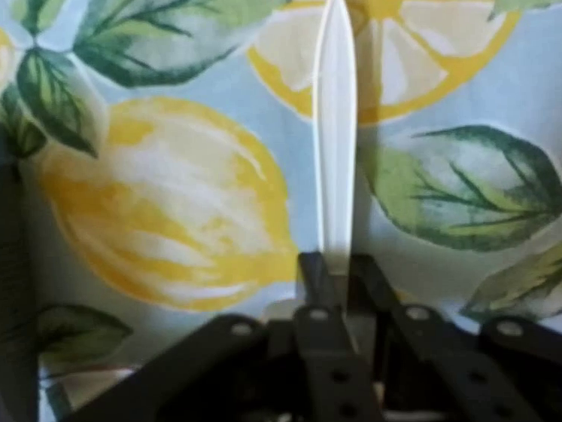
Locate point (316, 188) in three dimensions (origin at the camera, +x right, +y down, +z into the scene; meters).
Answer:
(0.010, -0.007, 0.166)

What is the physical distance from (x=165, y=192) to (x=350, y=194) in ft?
0.185

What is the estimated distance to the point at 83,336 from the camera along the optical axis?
7.22 inches

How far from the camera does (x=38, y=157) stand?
17.1cm

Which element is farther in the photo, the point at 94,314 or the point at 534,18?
the point at 94,314

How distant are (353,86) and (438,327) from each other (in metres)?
0.070

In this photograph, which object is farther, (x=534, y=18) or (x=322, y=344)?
(x=534, y=18)

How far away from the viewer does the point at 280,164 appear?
166 mm

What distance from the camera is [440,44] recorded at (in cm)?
15.6

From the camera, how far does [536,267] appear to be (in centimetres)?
16.8

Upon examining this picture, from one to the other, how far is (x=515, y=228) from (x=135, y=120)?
0.383ft

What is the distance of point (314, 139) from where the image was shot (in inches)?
6.36

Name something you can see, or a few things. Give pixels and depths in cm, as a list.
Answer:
- white plastic knife [335, 131]: 16.0 cm

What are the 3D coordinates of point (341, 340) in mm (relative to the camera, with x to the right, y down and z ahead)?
(12, 27, 115)

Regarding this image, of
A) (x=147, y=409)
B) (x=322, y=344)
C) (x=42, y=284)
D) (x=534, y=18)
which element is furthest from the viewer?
(x=42, y=284)

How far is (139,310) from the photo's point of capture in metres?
0.180

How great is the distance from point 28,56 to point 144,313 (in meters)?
0.089

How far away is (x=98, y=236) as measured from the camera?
17.5 cm
